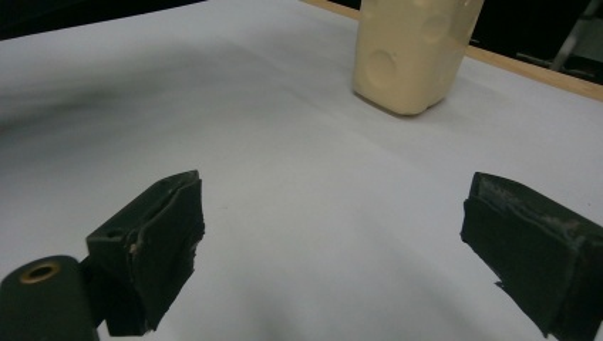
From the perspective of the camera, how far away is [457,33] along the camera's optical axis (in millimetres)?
249

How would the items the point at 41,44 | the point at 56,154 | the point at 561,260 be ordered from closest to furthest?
1. the point at 561,260
2. the point at 56,154
3. the point at 41,44

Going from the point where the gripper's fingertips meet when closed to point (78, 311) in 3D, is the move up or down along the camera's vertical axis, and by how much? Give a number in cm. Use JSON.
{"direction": "down", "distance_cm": 1.7}

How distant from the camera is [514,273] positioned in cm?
7.3

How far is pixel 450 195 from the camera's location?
223 millimetres

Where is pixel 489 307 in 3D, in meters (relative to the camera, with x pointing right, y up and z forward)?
(0.101, -0.074, 0.164)

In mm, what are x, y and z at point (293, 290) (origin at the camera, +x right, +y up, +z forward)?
(-4, -67, 171)

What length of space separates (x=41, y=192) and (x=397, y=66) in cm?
29.2

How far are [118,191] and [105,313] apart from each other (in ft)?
0.598

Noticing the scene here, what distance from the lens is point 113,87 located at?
13.09 inches

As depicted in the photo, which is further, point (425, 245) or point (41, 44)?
point (41, 44)

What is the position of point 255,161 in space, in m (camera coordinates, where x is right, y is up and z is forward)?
(-0.037, 0.007, 0.248)

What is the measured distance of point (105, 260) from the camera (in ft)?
0.202

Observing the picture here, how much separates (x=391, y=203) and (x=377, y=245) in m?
0.037

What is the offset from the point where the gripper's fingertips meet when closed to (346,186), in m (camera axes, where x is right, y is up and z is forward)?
(0.025, -0.006, 0.116)

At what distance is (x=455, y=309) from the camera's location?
0.537 feet

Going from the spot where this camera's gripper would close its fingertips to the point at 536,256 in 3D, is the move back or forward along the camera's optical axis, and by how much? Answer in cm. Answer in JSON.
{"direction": "back", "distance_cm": 4.6}

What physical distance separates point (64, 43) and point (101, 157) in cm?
28.0

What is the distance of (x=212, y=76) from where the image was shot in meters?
0.353

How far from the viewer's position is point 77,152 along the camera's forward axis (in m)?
0.254

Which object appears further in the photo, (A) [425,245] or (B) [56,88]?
(B) [56,88]

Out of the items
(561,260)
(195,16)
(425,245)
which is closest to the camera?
(561,260)

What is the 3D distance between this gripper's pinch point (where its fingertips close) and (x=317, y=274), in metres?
0.084

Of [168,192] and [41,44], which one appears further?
[41,44]

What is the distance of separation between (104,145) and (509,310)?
30.9 cm

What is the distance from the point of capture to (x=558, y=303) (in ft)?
0.204

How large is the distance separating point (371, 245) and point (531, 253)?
0.128 meters
